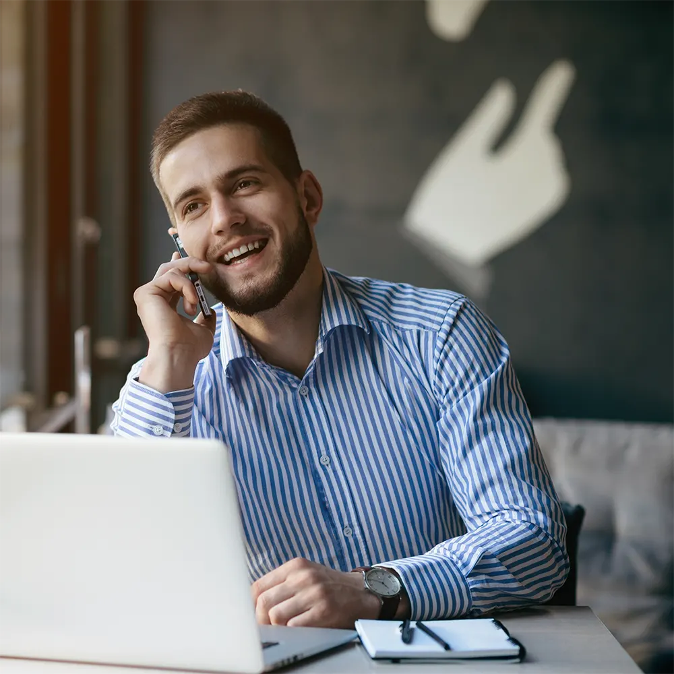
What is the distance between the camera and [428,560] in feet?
3.95

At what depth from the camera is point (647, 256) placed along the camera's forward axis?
3590mm

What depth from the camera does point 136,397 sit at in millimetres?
1428

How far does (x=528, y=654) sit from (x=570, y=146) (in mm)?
2977

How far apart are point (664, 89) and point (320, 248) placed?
162cm

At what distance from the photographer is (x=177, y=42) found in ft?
12.2

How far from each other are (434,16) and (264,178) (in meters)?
2.25

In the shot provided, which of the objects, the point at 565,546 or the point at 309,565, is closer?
the point at 309,565

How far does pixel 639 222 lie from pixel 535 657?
2947 mm

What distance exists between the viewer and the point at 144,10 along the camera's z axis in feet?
12.2

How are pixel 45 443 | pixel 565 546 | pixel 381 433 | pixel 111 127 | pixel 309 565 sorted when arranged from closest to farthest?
pixel 45 443, pixel 309 565, pixel 565 546, pixel 381 433, pixel 111 127

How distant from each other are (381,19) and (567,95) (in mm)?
868

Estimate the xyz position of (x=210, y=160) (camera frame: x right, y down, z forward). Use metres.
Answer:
(-0.25, -0.35, 1.64)

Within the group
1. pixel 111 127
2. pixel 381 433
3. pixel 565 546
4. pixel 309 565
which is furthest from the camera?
pixel 111 127

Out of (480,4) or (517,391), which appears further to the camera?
(480,4)

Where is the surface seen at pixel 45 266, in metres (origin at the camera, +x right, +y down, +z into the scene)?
(-0.97, -0.23, 2.77)

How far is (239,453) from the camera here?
157cm

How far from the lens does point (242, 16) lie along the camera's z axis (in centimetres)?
367

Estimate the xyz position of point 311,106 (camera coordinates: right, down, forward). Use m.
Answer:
(-0.12, -1.02, 3.70)

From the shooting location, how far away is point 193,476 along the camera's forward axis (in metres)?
0.84

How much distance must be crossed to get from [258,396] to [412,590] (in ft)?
1.87

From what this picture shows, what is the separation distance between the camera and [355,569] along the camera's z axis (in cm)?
117

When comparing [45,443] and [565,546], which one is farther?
[565,546]
